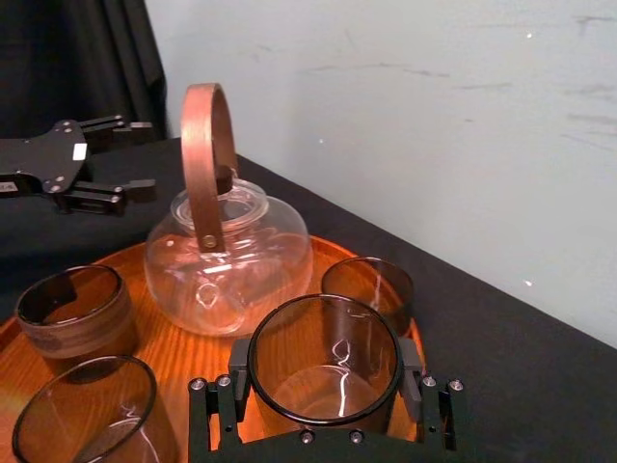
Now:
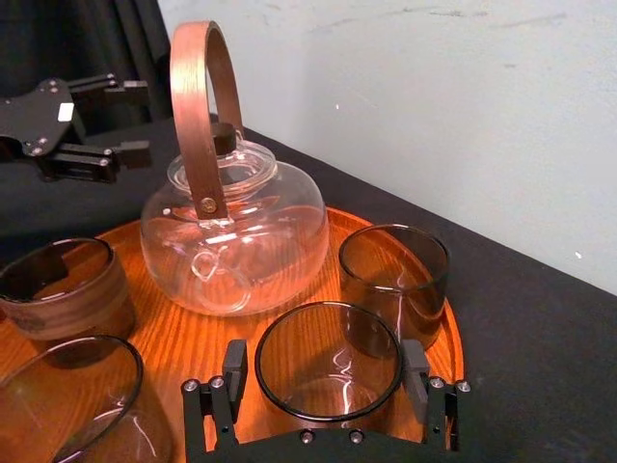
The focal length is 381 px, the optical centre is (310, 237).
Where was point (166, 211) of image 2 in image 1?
[169, 243]
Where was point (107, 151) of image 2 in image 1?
[118, 189]
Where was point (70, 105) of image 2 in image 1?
[84, 145]
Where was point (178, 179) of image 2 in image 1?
[181, 214]
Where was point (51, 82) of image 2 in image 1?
[65, 123]
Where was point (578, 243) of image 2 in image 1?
[528, 272]
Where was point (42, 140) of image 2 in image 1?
[60, 178]
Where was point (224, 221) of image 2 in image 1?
[222, 253]
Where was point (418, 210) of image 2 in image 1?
[393, 239]
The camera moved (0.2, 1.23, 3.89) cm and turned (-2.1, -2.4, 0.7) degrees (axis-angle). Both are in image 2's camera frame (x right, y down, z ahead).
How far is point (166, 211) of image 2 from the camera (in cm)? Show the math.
Same point in image 1: (169, 243)
Lens distortion: small
With the camera's turn undone = (169, 243) rotated by (2.1, 2.4, -0.7) degrees = (187, 231)
Disparity in x = 187 − 166 = 21 px
Pixels from centre = 187 − 310 = -123 px
Depth = (focal length × move right − pixels from centre × move ahead) ÷ disparity = (381 × 0.2 − (-123) × 3.89) ÷ 21 = (76.2 − (-478.47)) ÷ 21 = 554.67 ÷ 21 = 26.4 cm
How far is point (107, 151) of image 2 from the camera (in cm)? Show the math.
Same point in image 1: (118, 189)
Lens distortion: small
With the camera's turn undone = (118, 189) rotated by (2.1, 2.4, -0.7) degrees = (136, 178)
Disparity in x = 136 − 107 = 29 px
Pixels from centre = 136 − 310 = -174 px
Depth = (focal length × move right − pixels from centre × move ahead) ÷ disparity = (381 × 0.2 − (-174) × 3.89) ÷ 29 = (76.2 − (-676.86)) ÷ 29 = 753.06 ÷ 29 = 26.0 cm
